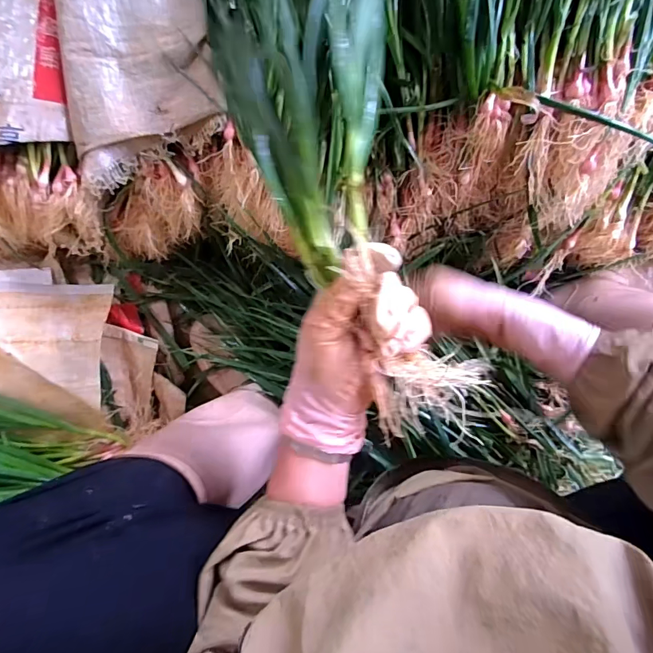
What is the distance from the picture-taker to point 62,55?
468 mm

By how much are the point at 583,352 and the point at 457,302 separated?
0.374 ft

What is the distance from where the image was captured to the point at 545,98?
444 millimetres

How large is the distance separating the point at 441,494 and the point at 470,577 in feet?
0.48

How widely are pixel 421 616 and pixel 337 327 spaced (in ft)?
0.55

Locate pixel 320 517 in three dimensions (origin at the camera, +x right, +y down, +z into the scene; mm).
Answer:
(-4, 141, 337)

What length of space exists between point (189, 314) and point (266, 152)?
401 mm

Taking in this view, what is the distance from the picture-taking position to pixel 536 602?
21.0 cm

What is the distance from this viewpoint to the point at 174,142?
1.662 feet

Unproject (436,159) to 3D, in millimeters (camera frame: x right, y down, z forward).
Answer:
(134, -205, 507)

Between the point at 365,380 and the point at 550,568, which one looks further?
the point at 365,380

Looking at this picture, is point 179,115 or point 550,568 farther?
point 179,115

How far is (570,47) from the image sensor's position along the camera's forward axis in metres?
0.44

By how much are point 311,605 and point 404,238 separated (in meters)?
0.42

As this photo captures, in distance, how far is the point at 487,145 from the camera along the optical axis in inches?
18.71

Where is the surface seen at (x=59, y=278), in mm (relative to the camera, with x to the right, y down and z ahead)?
(-403, -77, 651)

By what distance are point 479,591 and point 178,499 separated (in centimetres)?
25.1

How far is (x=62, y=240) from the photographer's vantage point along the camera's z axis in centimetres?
55.1

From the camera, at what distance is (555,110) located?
1.471 ft

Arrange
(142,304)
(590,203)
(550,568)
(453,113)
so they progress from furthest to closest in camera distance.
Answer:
(142,304)
(590,203)
(453,113)
(550,568)

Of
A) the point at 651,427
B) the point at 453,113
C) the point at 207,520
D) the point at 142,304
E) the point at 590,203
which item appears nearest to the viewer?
the point at 651,427

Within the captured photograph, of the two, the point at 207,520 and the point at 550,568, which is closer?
the point at 550,568

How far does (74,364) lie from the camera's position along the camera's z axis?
2.004 feet
